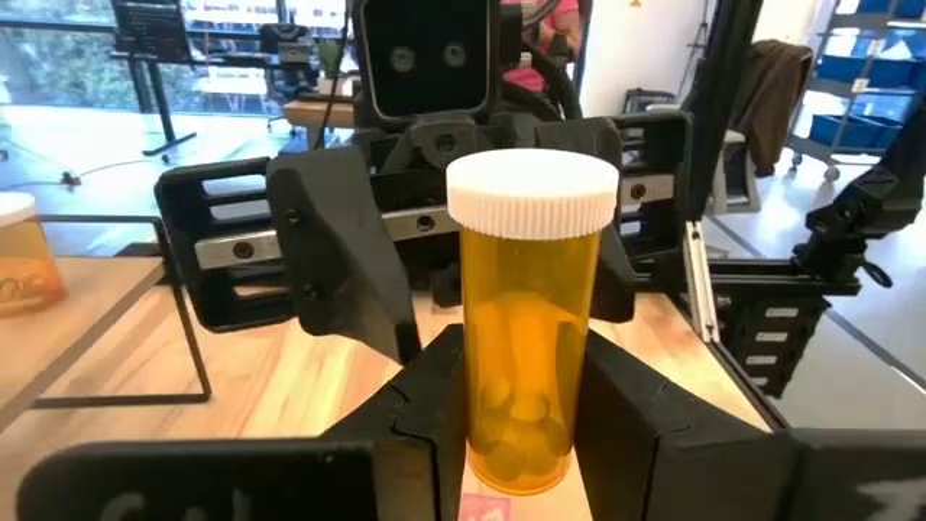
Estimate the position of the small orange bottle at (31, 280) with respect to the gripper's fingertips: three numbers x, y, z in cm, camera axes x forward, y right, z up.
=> 17.8, -28.1, 1.0
